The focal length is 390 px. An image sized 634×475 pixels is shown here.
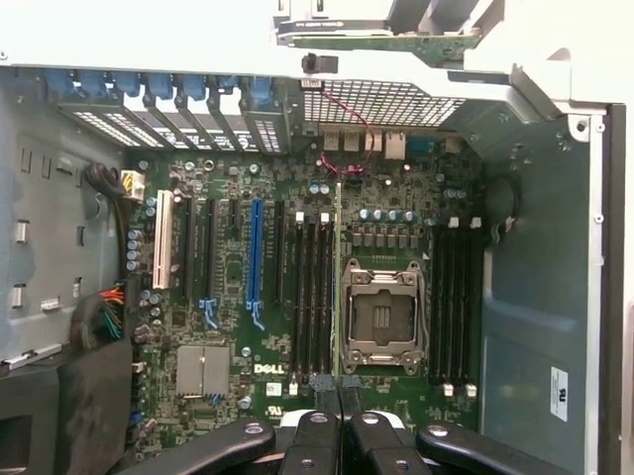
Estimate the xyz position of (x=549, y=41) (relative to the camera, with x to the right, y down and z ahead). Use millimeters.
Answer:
(140, -121, 231)

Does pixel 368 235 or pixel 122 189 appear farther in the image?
pixel 368 235

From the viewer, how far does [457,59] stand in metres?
0.330

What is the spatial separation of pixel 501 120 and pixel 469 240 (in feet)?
0.431

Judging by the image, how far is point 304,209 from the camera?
13.92 inches

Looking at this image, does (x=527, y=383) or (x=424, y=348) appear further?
(x=424, y=348)

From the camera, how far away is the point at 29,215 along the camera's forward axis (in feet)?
0.775

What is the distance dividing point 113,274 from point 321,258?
183mm

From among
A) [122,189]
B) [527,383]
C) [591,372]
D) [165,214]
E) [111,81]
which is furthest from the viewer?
[165,214]

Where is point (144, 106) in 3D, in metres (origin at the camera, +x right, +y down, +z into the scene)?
(-0.111, -0.087, 0.249)

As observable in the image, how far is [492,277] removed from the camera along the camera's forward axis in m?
0.345

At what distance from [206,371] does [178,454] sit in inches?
10.97

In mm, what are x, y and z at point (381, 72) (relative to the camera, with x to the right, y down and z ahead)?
(35, -91, 207)

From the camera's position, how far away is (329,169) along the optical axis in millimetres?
355

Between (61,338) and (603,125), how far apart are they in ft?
1.194

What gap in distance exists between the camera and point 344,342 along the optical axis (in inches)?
13.63

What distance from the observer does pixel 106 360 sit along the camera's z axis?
0.925 ft

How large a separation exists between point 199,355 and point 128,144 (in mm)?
193

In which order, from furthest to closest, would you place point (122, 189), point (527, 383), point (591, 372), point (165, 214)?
point (165, 214)
point (122, 189)
point (527, 383)
point (591, 372)

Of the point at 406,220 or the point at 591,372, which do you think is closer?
the point at 591,372

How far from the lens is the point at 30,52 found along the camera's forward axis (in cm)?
20.2

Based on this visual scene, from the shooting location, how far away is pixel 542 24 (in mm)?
241

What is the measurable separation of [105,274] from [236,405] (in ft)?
0.526
